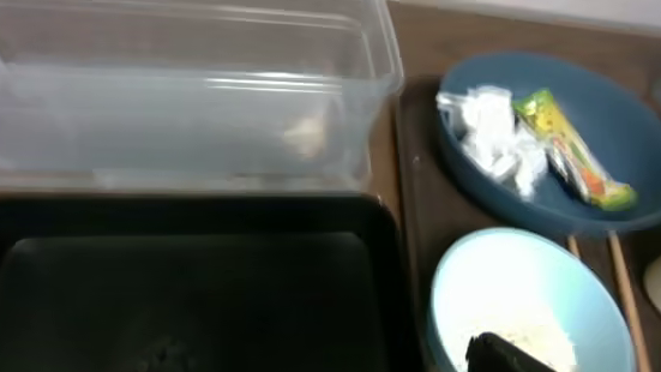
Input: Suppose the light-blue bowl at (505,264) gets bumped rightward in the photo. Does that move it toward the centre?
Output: no
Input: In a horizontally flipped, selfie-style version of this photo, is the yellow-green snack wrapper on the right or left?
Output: left
